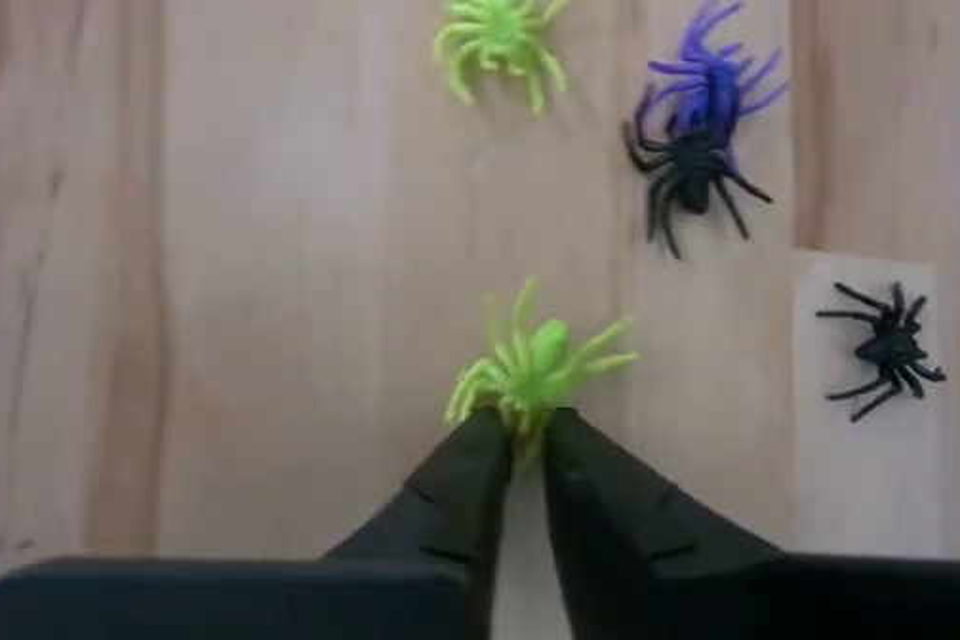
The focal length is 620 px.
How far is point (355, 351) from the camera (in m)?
0.103
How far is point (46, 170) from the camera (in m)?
0.091
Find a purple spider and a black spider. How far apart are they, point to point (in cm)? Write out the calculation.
Purple spider: pixel (713, 90), depth ≈ 12.6 cm
Black spider: pixel (890, 349), depth ≈ 13.9 cm
Offset in the image plane ≈ 7.0 cm
Depth offset = 13.9 − 12.6 = 1.3 cm
Straight-line distance = √(offset in the image plane² + depth offset²) = √(7.0² + 1.3²) = 7.1 cm
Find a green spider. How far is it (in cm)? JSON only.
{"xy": [500, 23], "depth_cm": 11.4}
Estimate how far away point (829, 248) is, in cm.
13.6
